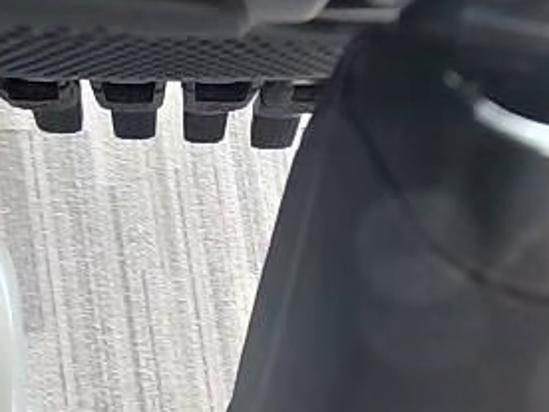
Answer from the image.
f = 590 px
<question>Does the point at [386, 397] lie beyond 7 cm of the camera?</question>
<answer>No.</answer>
<question>the depth at the point at [386, 249]? No need to be exact.</question>
<answer>That's 5 cm.</answer>
<question>Camera distance of the point at [46, 0]? No need to be exact.</question>
<answer>The depth is 6 cm.</answer>
<question>Can you tell me which is farther away, the point at [287, 361] or the point at [14, 150]?</question>
<answer>The point at [14, 150], I'd say.</answer>
<question>What's nearer the camera in this picture, the point at [118, 40] or the point at [114, 257]?</question>
<answer>Should be the point at [118, 40].</answer>
